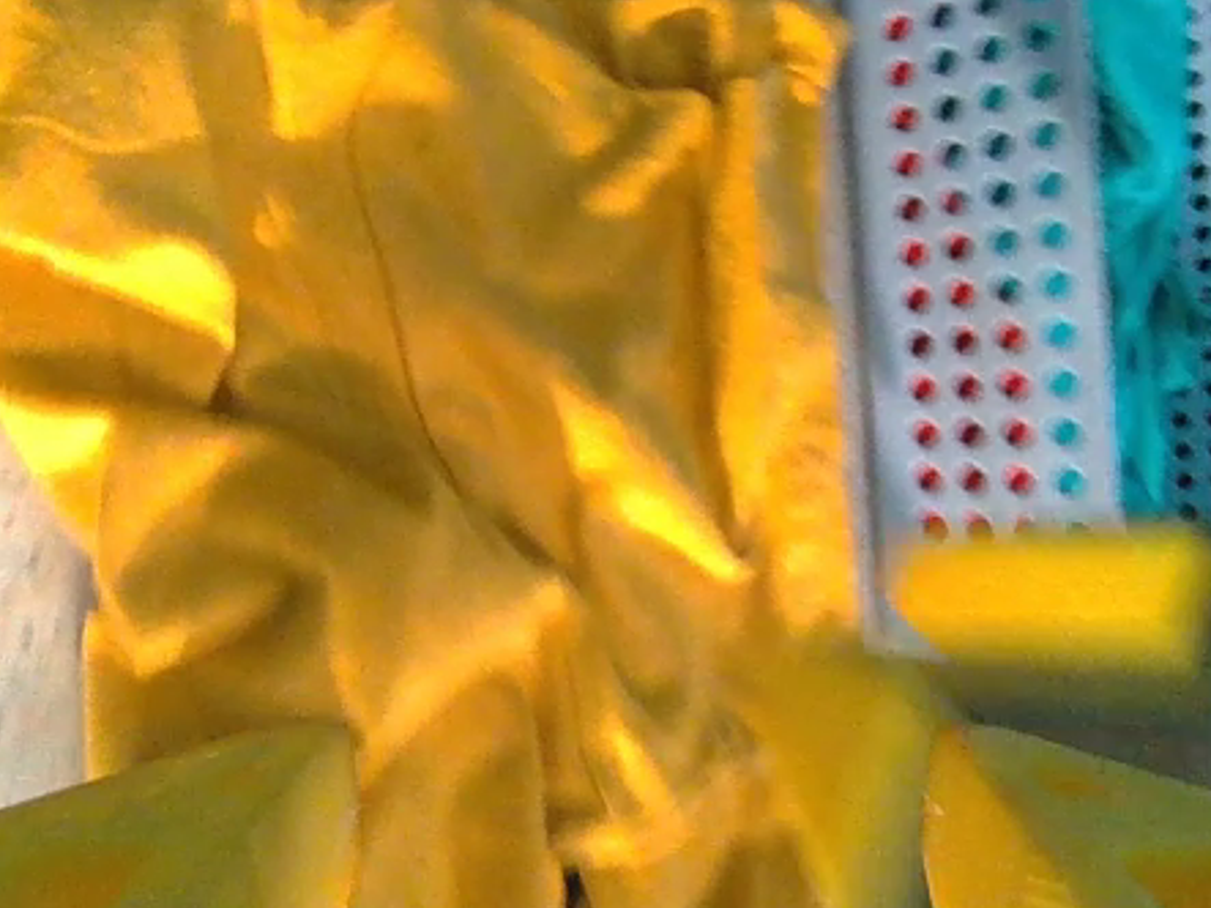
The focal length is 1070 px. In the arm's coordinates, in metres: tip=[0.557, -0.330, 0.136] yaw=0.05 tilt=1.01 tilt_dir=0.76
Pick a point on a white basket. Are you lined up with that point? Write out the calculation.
White basket: at (993, 146)
Going straight down, the gripper lands at: (102, 662)
Gap right in the picture ≈ 0.236 m
Gap up in the picture ≈ 0.134 m
Picture right, in the arm's axes = (cos(yaw), sin(yaw)) = (cos(0.05), sin(0.05)) = (0.999, 0.050)
Picture up, in the arm's axes = (-sin(yaw), cos(yaw)) = (-0.050, 0.999)
Move = gap right * picture right + gap up * picture up = 0.236 * (0.999, 0.050) + 0.134 * (-0.050, 0.999) = (0.229, 0.146) m
Goal = tip + move = (0.557, -0.330) + (0.229, 0.146) = (0.786, -0.184) m
Distance to move = sqrt(0.229^2 + 0.146^2) = 0.272 m
Lined up (within 0.02 m)? 0.272 >= 0.02, so no
